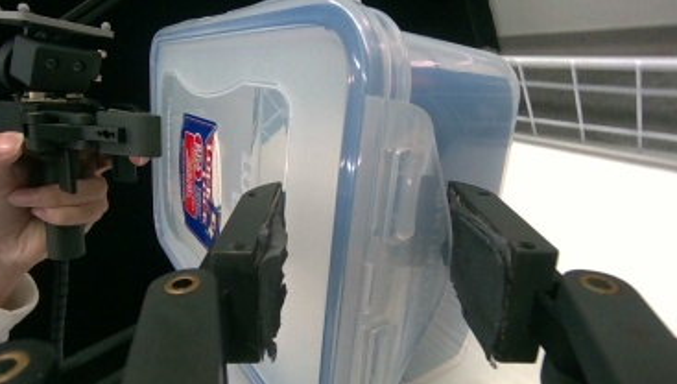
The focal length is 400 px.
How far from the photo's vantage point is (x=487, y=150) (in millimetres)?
122

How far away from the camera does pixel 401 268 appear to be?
0.308 ft

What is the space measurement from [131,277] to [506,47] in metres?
1.838

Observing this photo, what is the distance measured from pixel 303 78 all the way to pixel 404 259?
0.162 feet

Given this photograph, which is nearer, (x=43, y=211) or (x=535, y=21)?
(x=43, y=211)

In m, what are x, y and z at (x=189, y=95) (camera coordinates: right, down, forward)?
(-0.077, -0.050, 0.205)

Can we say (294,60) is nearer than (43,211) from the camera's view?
Yes

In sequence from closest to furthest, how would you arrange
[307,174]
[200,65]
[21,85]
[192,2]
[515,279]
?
[515,279] < [307,174] < [200,65] < [21,85] < [192,2]

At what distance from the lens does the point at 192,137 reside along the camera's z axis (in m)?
0.204

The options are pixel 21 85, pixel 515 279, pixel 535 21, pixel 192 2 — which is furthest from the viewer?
pixel 535 21

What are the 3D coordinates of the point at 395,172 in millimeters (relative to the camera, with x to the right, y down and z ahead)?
(12, -4, 86)

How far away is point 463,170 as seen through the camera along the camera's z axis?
0.117 m

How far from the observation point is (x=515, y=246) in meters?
0.070

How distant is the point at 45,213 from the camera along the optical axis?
0.266 m

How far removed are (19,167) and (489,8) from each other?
6.394 ft

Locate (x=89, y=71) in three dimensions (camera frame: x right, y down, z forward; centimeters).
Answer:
(-18.0, -8.8, 28.5)

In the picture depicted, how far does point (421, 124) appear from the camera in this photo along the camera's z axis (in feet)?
0.285

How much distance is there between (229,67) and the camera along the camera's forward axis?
162 millimetres

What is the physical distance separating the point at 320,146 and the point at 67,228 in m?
0.266

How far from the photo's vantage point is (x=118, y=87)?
3.562 feet

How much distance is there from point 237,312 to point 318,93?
0.051m

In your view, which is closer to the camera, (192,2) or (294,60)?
(294,60)

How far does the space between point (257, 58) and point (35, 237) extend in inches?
10.10
